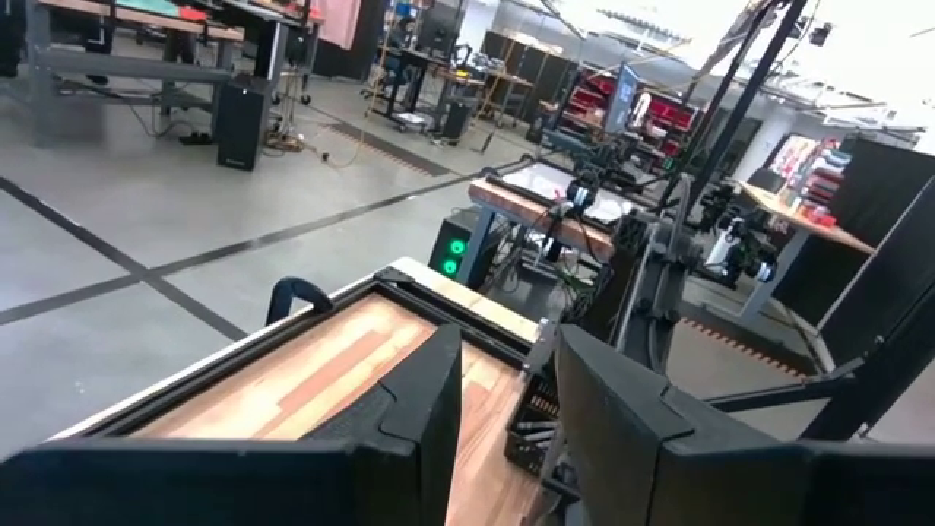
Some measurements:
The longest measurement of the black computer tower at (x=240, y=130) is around 66 cm.
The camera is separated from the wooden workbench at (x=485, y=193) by 185 cm.
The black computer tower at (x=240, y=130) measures 33 cm across.
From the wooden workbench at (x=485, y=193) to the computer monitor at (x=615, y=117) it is 148 cm.
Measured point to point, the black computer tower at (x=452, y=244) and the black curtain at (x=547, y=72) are 385 cm apart.
